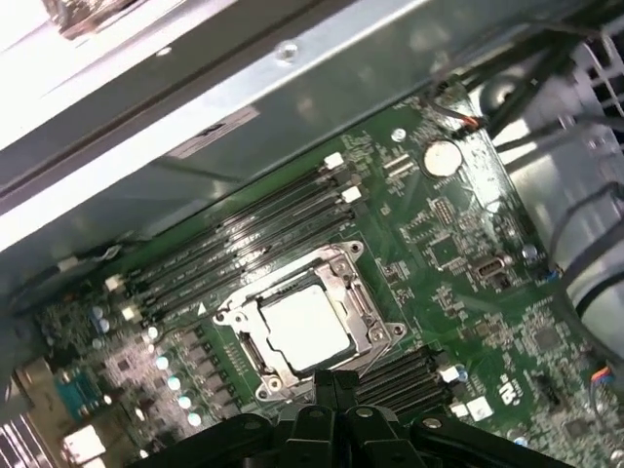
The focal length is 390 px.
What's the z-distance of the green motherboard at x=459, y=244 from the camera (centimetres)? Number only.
22.7
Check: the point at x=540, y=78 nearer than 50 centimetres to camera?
yep
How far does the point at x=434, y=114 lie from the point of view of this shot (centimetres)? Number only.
22.0
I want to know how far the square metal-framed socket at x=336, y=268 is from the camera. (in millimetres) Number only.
228
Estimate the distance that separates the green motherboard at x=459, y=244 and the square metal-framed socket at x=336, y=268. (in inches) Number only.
2.9
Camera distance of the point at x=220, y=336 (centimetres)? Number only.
24.5
